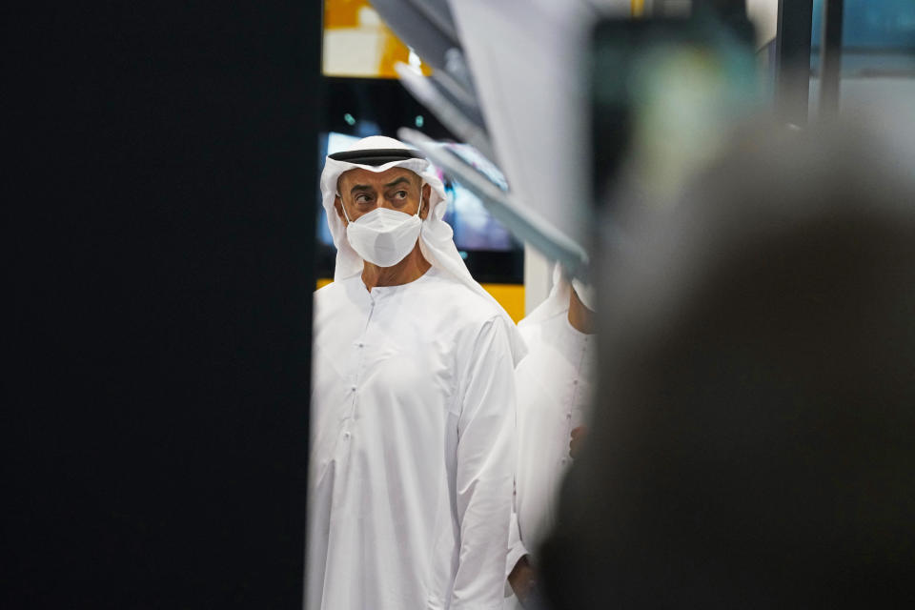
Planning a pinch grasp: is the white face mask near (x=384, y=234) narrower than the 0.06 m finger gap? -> no
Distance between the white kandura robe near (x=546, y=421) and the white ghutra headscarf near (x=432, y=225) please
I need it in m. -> 0.53 m
